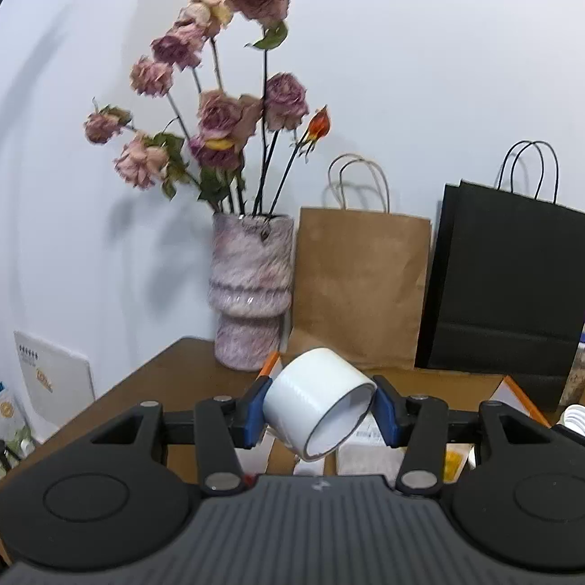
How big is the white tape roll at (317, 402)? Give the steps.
True span ~ 4.1 cm
Opposite edges: (285, 444), (347, 362)
Span in pixels = sqrt((347 - 285)**2 + (444 - 362)**2) = 103 px
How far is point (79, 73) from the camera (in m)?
0.54
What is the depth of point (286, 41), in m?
0.48
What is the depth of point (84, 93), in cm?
55.3
